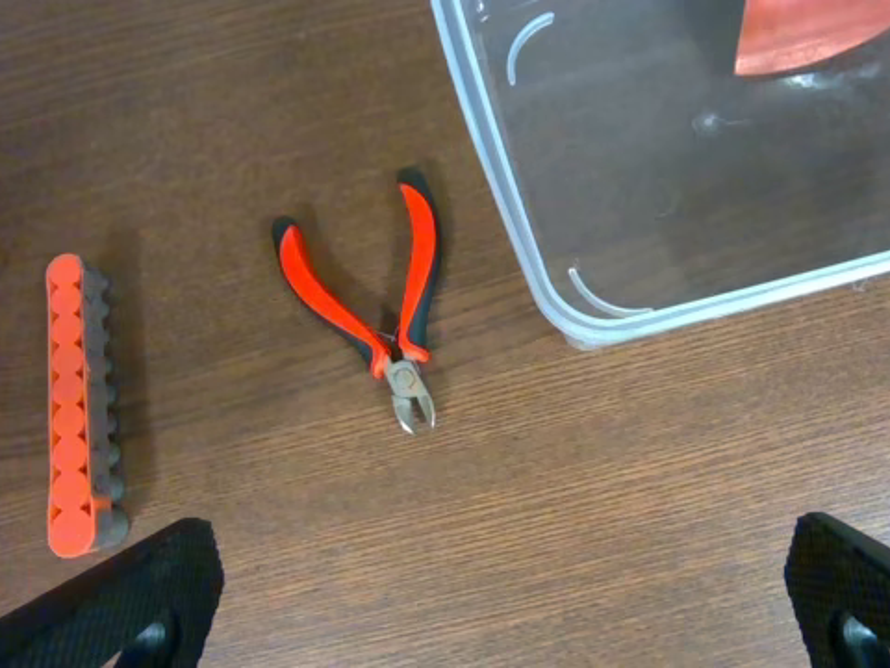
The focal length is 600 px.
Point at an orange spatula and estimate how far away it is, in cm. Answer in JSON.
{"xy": [796, 30], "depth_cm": 24.8}
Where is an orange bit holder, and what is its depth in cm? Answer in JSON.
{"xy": [88, 520], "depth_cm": 22.7}
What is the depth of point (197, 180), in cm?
27.5
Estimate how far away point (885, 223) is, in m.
0.247
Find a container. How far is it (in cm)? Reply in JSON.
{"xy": [711, 192], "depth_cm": 25.5}
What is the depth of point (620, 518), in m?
0.234
